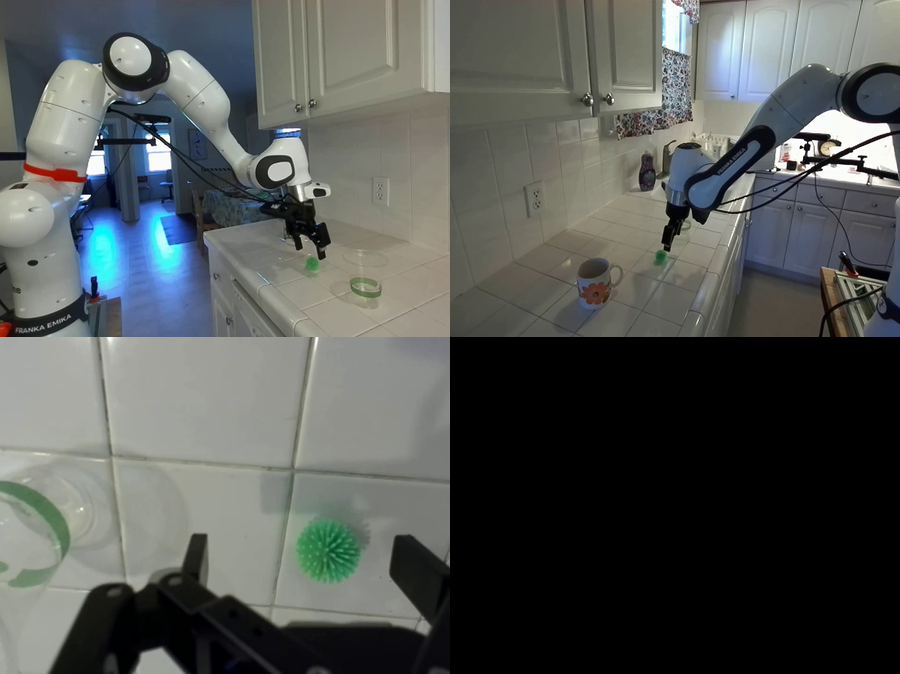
**distance from camera to the spiky green ball at column 328, row 551 (centimetres)?**
21.3 cm.

**Compare the depth of the spot at column 86, row 571 and the spot at column 297, row 502; which is closer to the camera?**
The spot at column 297, row 502.

**Let me know the depth of the tiled bench at column 207, row 398. (Unit: centimetres)**
19.3 cm.

**Looking at this photo, would you say the spot at column 431, row 470 is nearer to the camera than the spot at column 115, row 568?**
Yes.

